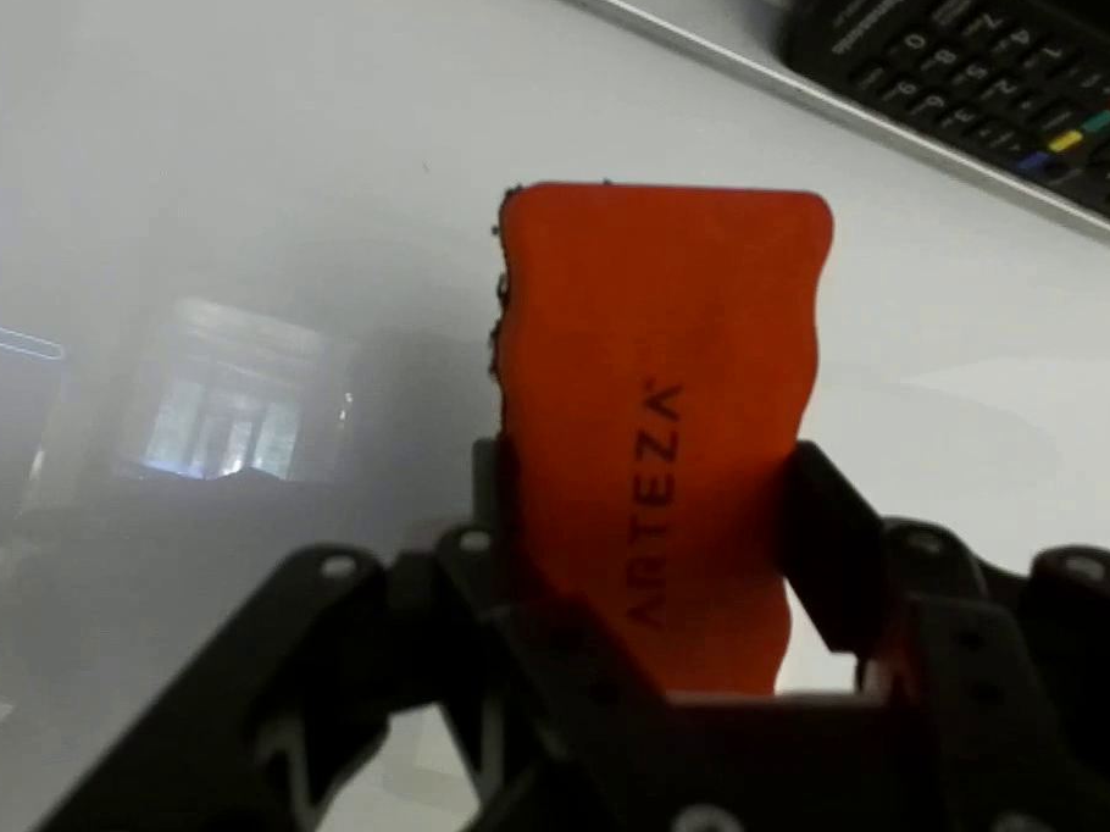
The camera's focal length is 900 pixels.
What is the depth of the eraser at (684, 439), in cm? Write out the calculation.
Actual size ≈ 5.0 cm
Edges: (501, 431), (793, 444)
Size in the image = √((793 - 501)² + (444 - 431)²) = 292 px
Depth = focal length · actual size / size in the image = 900 · 5.0 / 292 = 15.4 cm
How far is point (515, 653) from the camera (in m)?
0.094
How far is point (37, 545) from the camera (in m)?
0.220
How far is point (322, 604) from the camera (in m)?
0.109
